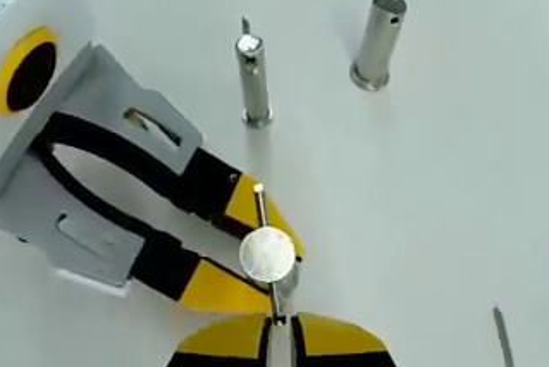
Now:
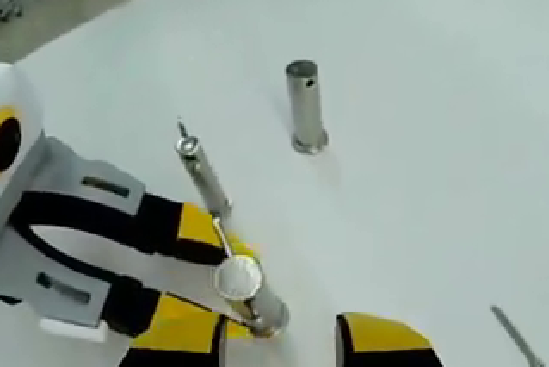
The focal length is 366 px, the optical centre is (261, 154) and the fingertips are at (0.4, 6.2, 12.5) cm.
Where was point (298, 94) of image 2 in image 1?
[377, 27]
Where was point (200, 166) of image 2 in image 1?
[257, 71]
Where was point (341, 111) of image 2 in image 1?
[409, 56]
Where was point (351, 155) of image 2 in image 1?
[407, 104]
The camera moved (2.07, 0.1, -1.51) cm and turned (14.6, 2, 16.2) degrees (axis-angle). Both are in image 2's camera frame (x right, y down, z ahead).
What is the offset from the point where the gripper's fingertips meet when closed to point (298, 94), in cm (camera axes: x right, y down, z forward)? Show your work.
Match in image 1: (377, 27)
Lens distortion: too large to triangulate
Estimated depth ≈ 21.8 cm
Right of the camera = (x − centre x) × depth ÷ focal length = (298 − 261) × 21.8 ÷ 366 = 2.2 cm
Down from the camera = (y − centre y) × depth ÷ focal length = (94 − 154) × 21.8 ÷ 366 = -3.6 cm
Offset = (right, down, depth) − fingertips = (2.2, -3.6, 21.8) − (0.4, 6.2, 12.5) = (1.8, -9.8, 9.3) cm
Would closing now pinch that exact spot? no
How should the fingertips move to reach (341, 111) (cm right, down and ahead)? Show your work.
Match in image 1: (409, 56)
Lens distortion: too large to triangulate
Estimated depth ≈ 27.2 cm
Right of the camera ≈ 6.1 cm
Down from the camera ≈ -3.3 cm
Offset = (right, down, depth) − fingertips = (6.1, -3.3, 27.2) − (0.4, 6.2, 12.5) = (5.7, -9.5, 14.7) cm
Would closing now pinch that exact spot? no
